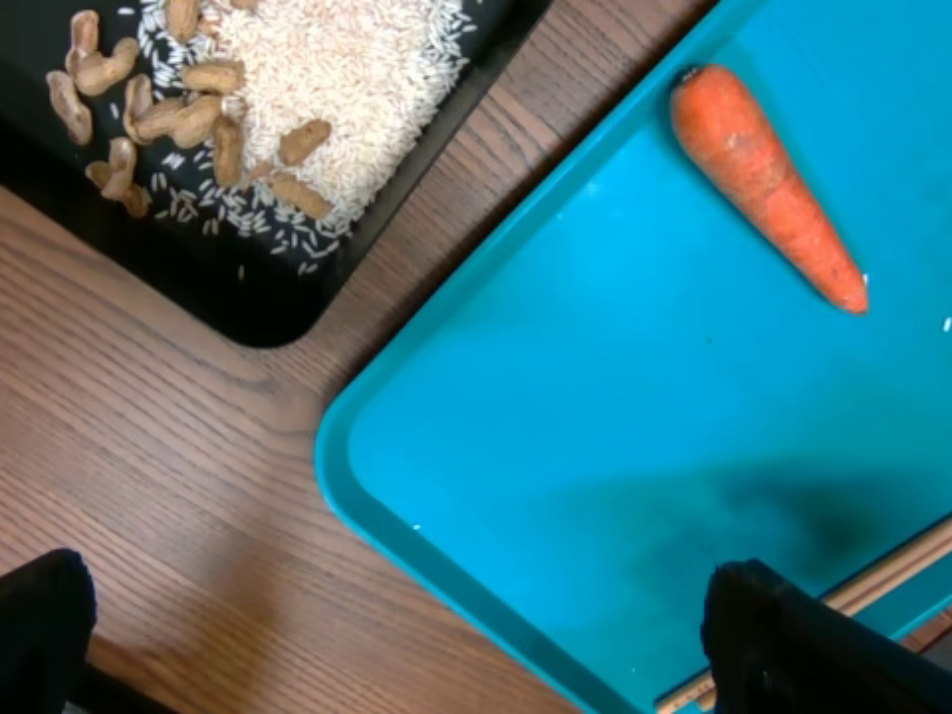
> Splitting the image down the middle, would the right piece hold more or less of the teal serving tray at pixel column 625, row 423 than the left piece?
More
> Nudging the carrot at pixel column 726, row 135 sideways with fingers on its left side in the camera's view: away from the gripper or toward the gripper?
Away from the gripper
